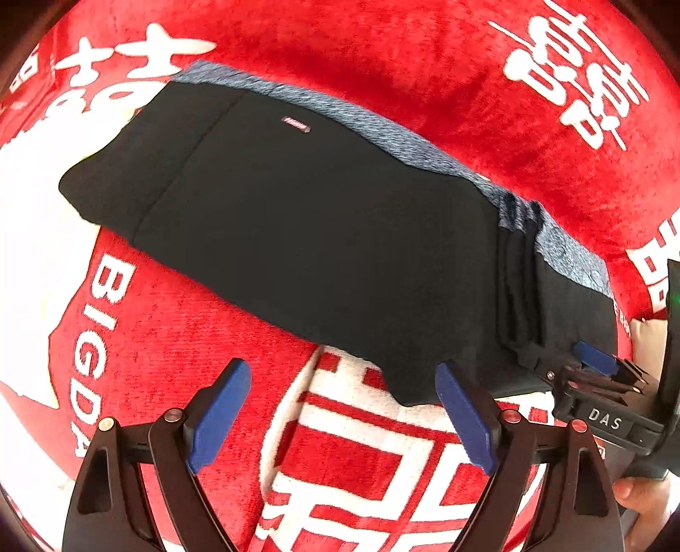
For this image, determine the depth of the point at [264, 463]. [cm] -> 14.8 centimeters
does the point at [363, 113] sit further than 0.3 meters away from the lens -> no
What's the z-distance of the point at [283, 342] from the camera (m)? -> 0.167 meters
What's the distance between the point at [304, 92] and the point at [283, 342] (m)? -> 0.209 meters
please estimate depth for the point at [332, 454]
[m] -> 0.153 meters
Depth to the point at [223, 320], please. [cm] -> 15.6 centimeters
